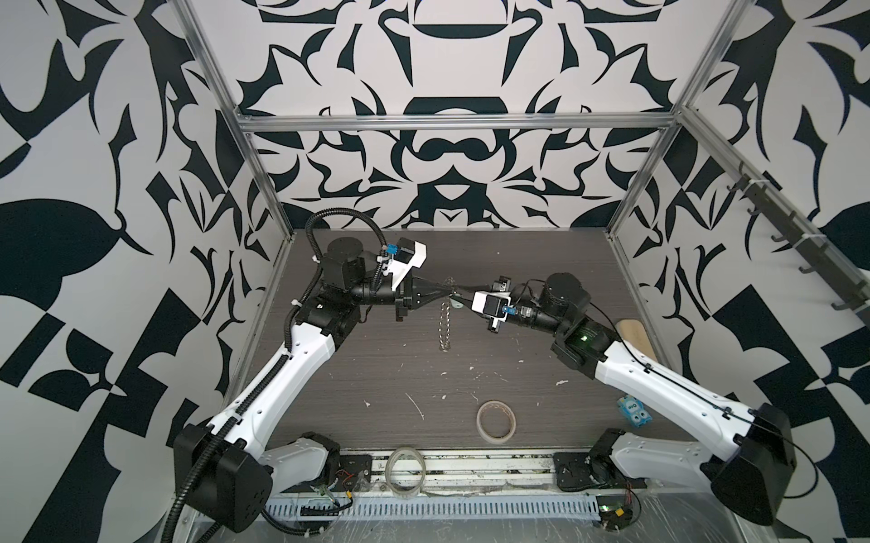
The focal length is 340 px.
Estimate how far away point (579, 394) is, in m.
0.867
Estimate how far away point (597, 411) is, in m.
0.842
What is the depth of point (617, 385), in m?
0.524
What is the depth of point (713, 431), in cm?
42.7
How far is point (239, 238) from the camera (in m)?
0.986
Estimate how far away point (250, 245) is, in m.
1.051
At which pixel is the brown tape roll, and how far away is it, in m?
(484, 435), 0.792 m
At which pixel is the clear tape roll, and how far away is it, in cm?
(389, 463), 72.8 cm
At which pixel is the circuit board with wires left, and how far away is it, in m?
(353, 472), 0.743 m
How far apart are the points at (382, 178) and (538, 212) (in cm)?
55.9
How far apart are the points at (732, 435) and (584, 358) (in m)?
0.187
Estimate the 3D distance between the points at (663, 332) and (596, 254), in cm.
31.8
